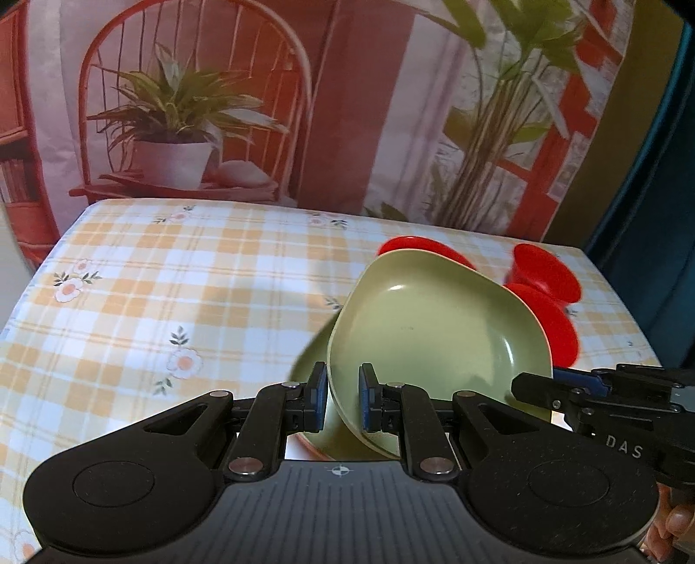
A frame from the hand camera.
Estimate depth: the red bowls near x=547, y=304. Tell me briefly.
330 millimeters from the camera.
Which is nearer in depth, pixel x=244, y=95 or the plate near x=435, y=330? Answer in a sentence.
The plate near x=435, y=330 is closest.
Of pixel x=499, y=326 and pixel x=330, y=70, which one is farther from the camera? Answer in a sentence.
Pixel x=330, y=70 is farther.
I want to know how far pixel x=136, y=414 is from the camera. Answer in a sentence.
The camera is 209 millimeters from pixel x=136, y=414.
